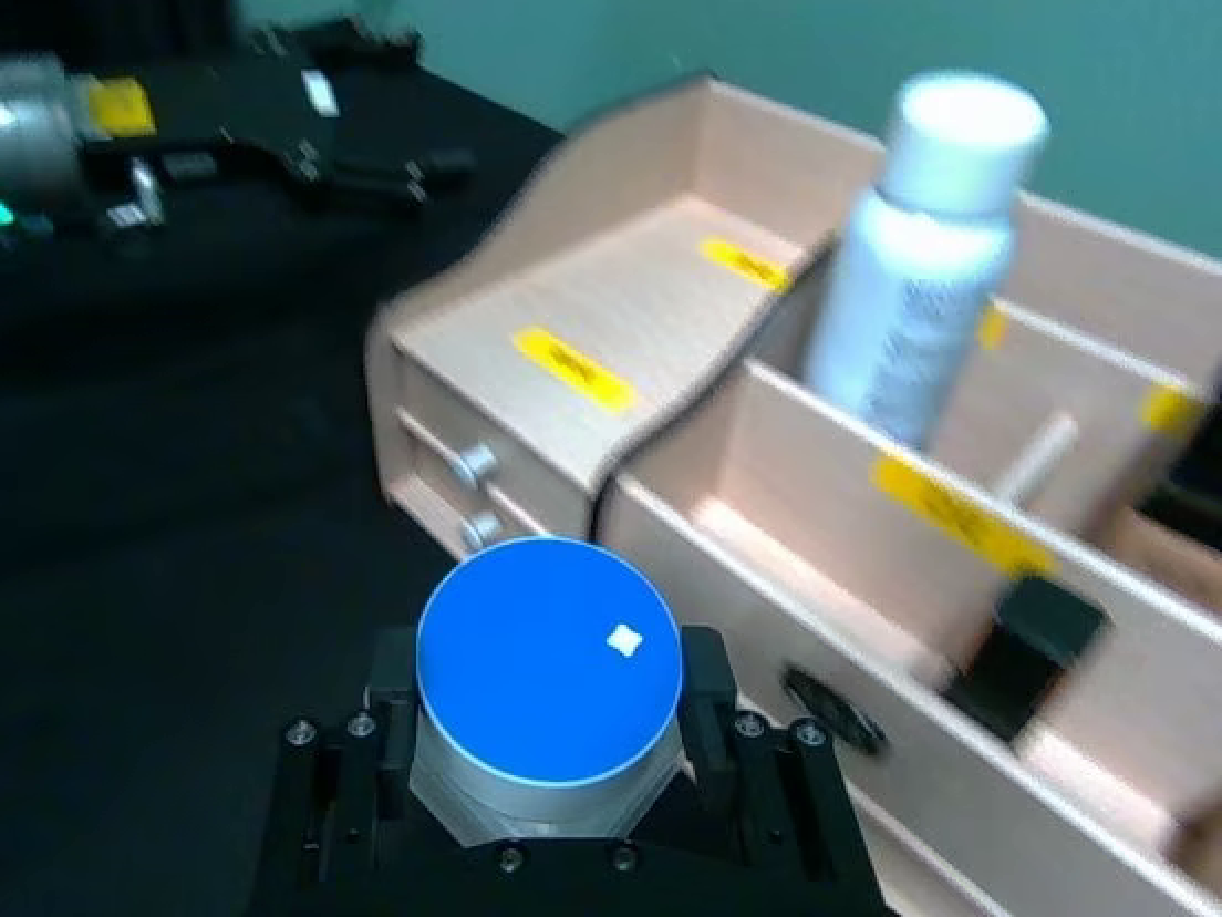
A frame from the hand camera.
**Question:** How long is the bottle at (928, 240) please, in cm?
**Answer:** Approx. 9.8 cm.

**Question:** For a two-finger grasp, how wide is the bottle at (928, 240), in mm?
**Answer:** Approx. 42 mm.

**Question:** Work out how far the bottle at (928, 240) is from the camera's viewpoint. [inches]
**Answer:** Approx. 8.9 in.

